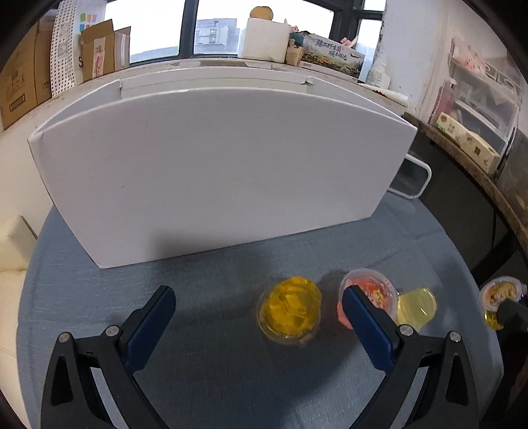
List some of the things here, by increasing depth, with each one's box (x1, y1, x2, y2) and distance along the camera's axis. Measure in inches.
white foam box: [28, 68, 416, 268]; 3.4 in
small plastic cup: [256, 277, 322, 346]; 4.3 in
small plastic cup: [397, 288, 437, 332]; 4.5 in
small plastic cup: [337, 268, 398, 330]; 4.6 in

